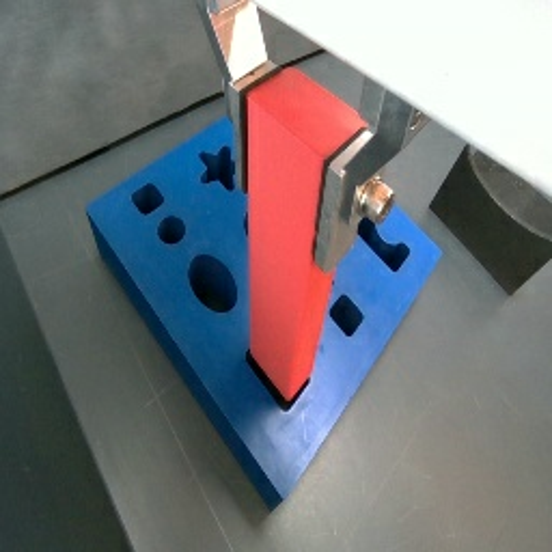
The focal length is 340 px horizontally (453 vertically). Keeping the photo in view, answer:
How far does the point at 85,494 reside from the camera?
21.5cm

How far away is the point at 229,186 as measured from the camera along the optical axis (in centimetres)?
36.0

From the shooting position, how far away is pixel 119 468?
9.66 inches

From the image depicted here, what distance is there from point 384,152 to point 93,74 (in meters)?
0.356

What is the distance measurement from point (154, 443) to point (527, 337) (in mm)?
383

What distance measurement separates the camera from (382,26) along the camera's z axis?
7.4 centimetres

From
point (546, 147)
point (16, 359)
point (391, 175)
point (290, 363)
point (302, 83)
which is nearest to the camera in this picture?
point (546, 147)

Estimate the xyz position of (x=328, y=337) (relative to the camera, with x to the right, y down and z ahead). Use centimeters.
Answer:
(4.6, 3.4, 26.2)

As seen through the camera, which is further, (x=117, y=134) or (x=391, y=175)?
(x=391, y=175)

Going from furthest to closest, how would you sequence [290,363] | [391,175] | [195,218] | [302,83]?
1. [391,175]
2. [195,218]
3. [290,363]
4. [302,83]

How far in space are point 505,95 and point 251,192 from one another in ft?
0.335

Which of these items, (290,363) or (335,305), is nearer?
(290,363)

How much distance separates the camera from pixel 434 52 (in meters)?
0.069

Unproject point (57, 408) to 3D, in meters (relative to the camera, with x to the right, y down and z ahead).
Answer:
(-0.151, 0.069, 0.237)

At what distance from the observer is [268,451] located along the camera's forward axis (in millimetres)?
219

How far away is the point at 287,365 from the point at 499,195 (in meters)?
0.388

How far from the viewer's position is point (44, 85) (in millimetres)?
326

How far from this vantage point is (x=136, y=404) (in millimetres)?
266

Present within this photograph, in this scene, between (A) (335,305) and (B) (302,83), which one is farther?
(A) (335,305)

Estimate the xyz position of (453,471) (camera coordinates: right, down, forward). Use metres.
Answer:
(0.158, 0.124, 0.286)

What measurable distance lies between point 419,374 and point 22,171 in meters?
0.411

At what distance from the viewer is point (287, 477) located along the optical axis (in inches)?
8.43

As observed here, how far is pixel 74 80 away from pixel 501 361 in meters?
0.486
